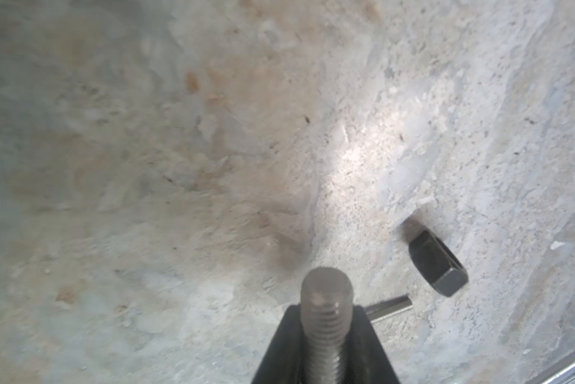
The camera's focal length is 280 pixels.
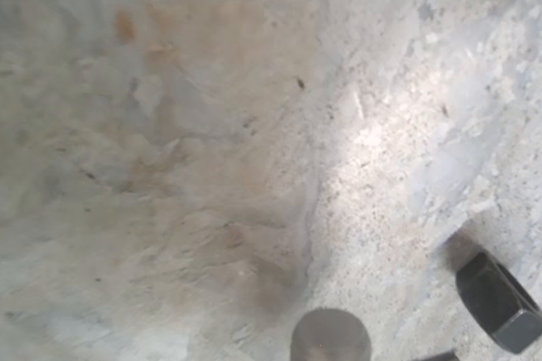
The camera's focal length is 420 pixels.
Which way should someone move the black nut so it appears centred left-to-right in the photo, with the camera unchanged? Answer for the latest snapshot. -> left
